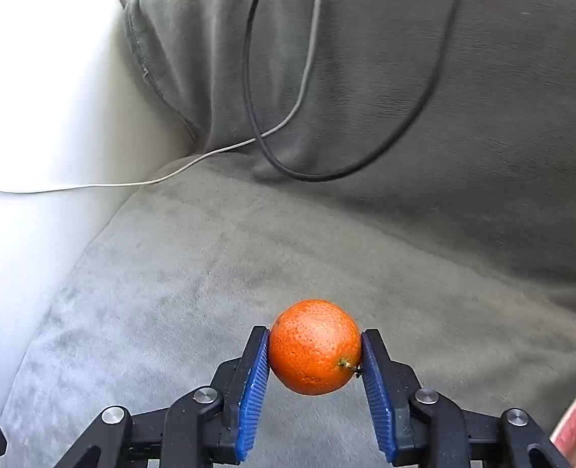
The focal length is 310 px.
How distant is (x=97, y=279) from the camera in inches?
10.41

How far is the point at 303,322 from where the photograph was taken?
0.105 meters

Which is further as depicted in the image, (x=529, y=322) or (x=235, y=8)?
(x=235, y=8)

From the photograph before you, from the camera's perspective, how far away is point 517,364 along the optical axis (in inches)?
5.23

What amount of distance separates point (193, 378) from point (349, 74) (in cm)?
21.8

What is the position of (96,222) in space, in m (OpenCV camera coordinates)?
(-0.215, -0.017, 0.303)

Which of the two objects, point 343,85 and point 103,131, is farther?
point 103,131

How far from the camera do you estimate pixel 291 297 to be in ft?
0.662

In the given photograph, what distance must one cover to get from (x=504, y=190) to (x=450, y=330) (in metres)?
0.090

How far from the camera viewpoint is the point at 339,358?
0.323 ft

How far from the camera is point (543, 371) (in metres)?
0.124

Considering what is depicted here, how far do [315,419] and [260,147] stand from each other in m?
0.232

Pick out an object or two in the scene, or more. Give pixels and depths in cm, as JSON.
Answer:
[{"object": "round orange mandarin", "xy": [315, 347], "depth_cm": 9.9}, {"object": "grey plush cushion", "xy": [189, 262], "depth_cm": 24.2}]

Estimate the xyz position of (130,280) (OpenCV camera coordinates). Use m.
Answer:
(-0.141, 0.039, 0.250)

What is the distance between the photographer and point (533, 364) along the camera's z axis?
0.422 feet

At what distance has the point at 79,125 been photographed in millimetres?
249

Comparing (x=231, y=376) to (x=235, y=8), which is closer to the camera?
(x=231, y=376)

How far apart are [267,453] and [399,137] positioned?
210mm
